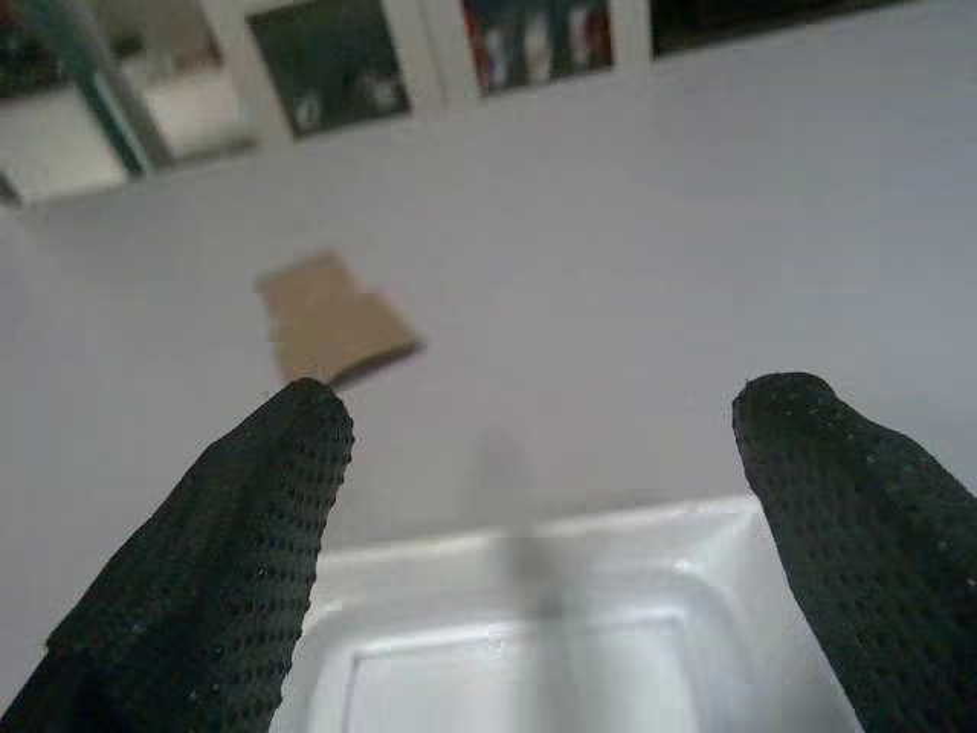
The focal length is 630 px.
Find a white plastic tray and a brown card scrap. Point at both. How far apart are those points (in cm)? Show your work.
White plastic tray: pixel (657, 619), depth ≈ 16.5 cm
Brown card scrap: pixel (338, 332), depth ≈ 32.8 cm
Gap in the image plane ≈ 15.0 cm
Depth gap = 32.8 − 16.5 = 16.3 cm
Total distance = √(gap in the image plane² + depth gap²) = √(15.0² + 16.3²) = 22.2 cm
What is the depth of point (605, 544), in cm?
16.4
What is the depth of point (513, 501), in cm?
21.2
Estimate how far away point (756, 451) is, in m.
0.096
